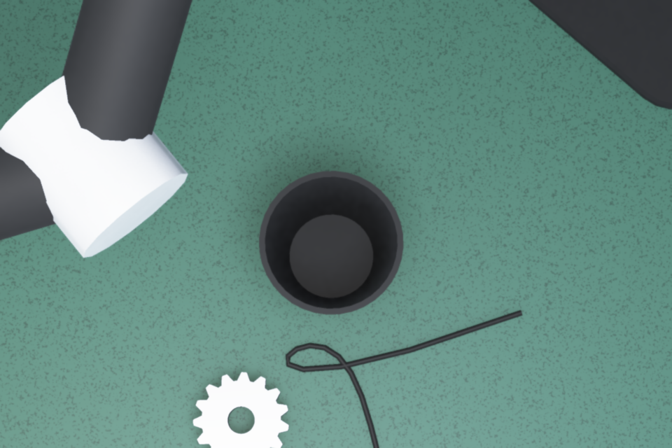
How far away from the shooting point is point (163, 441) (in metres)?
1.12

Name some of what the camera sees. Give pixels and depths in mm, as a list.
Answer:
- cup (331,242): 1128 mm

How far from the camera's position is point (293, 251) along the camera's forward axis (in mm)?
1127

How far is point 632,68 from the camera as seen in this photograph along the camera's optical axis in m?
1.13

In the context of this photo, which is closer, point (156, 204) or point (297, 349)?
point (156, 204)

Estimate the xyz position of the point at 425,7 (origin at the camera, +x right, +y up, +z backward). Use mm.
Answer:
(48, 117, -1146)

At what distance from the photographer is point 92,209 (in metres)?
0.86

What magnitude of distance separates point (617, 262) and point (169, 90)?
10.08 inches

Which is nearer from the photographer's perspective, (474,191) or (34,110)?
(34,110)

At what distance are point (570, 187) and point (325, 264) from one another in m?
0.14

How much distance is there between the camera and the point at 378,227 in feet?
3.60

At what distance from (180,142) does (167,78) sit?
0.886 feet

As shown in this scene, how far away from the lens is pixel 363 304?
1.05 m

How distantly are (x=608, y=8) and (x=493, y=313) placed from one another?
6.84 inches

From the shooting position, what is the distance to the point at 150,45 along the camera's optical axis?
2.786 feet

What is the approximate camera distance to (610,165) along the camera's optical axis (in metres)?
1.14

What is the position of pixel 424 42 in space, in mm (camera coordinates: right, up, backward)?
(48, 98, -1144)
